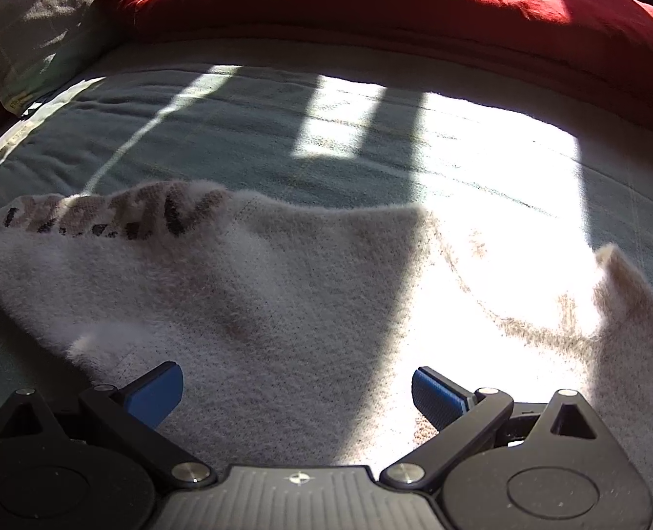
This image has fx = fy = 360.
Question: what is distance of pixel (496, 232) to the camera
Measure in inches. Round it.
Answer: Approximately 10 in.

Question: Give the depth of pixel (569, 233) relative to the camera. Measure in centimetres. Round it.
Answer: Approximately 25 cm.

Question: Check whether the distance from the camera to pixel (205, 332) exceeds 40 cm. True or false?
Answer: False.

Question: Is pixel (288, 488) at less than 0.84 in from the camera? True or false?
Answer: False.

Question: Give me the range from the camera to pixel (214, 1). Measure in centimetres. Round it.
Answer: Approximately 54 cm.

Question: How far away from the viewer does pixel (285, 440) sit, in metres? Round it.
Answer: Approximately 0.18 m.

